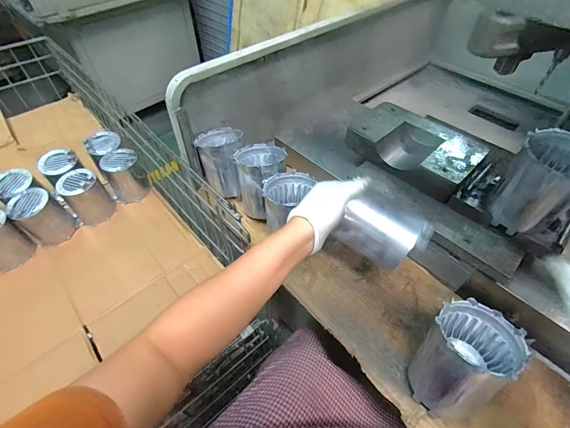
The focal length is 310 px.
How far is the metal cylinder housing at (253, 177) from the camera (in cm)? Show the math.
Edges: (260, 143), (260, 220)
Real span ≈ 14.8 cm
Span in the image = 220 - 143 = 77 px
Depth = focal length · real span / span in the image = 310 · 14.8 / 77 = 59.6 cm
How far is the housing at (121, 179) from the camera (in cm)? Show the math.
Edges: (112, 151), (141, 200)
Real span ≈ 15.2 cm
Span in the image = √((141 - 112)² + (200 - 151)²) = 57 px
Depth = focal length · real span / span in the image = 310 · 15.2 / 57 = 82.7 cm
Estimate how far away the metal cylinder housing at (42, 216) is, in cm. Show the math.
Edges: (16, 195), (70, 237)
Real span ≈ 16.2 cm
Span in the image = √((70 - 16)² + (237 - 195)²) = 68 px
Depth = focal length · real span / span in the image = 310 · 16.2 / 68 = 73.9 cm
